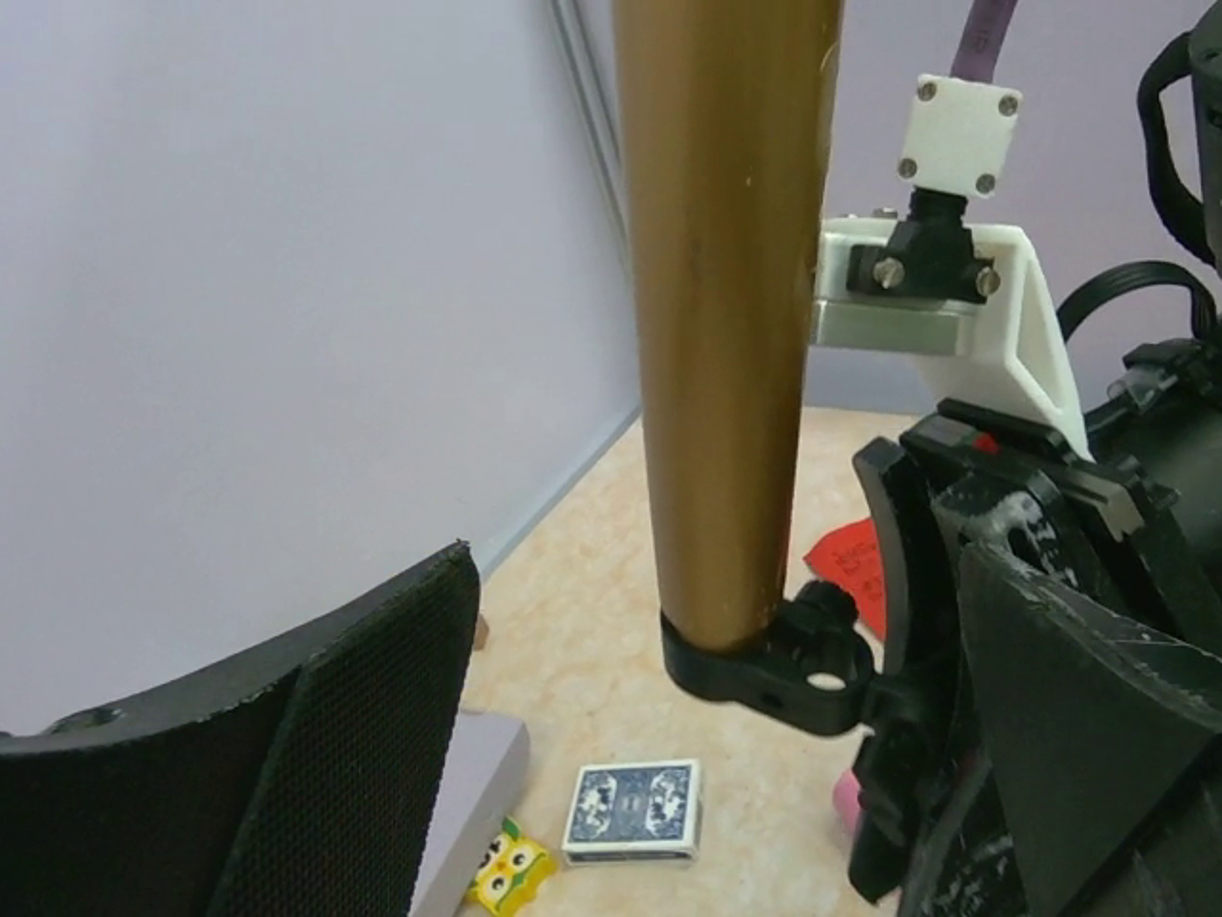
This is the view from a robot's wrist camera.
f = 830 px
I need the length of the blue playing-card deck.
A) 5 cm
B) 9 cm
=> B) 9 cm
Before the grasp: does the blue playing-card deck fit within a 5 cm grip aperture?
A) Yes
B) No
=> B) No
Looking at this photo, what's the depth of the yellow owl toy?
A) 103 cm
B) 28 cm
C) 196 cm
D) 54 cm
=> D) 54 cm
How far does the blue playing-card deck lie from the point of view of this shot?
A) 56 cm
B) 115 cm
C) 27 cm
D) 13 cm
=> A) 56 cm
